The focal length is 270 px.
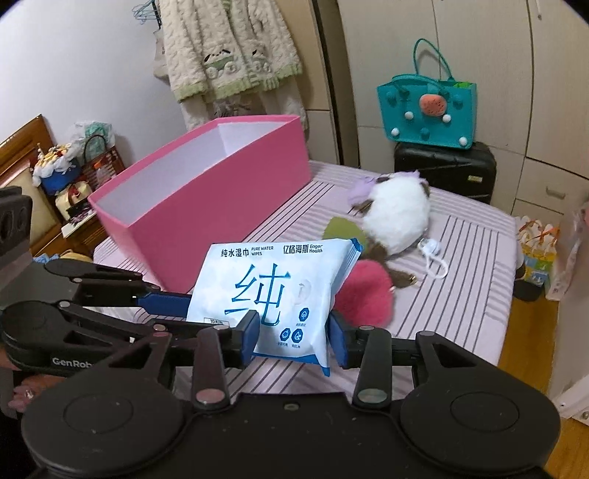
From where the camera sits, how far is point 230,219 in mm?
319

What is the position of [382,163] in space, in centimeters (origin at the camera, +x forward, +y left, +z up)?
(106.3, -38.8, 38.6)

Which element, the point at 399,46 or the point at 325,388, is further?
the point at 399,46

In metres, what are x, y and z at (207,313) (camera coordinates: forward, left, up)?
(0.170, 0.054, -0.038)

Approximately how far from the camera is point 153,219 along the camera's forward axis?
0.24 metres

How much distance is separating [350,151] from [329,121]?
18.7 cm

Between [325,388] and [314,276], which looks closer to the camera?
[314,276]

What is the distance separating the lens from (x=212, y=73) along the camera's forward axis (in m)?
0.81

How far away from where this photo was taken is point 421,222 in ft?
0.82

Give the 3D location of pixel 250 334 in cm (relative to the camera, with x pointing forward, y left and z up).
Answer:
(12.0, 1.8, -3.6)

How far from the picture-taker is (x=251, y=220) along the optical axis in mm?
351

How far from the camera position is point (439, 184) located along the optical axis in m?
0.76

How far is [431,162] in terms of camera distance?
0.73 meters

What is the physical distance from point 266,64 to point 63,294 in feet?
3.72

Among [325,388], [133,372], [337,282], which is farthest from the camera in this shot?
[325,388]

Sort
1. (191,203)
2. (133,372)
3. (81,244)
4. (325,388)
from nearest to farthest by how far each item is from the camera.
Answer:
(133,372) → (325,388) → (191,203) → (81,244)

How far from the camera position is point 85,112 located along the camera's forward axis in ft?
3.11

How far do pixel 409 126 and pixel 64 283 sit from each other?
0.90 meters

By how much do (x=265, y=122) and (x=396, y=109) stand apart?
21.05 inches

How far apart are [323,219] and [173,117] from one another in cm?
143.7

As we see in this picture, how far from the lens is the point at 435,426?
4.1cm

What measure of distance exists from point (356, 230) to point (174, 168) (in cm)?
33.8

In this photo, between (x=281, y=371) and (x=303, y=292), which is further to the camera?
(x=281, y=371)
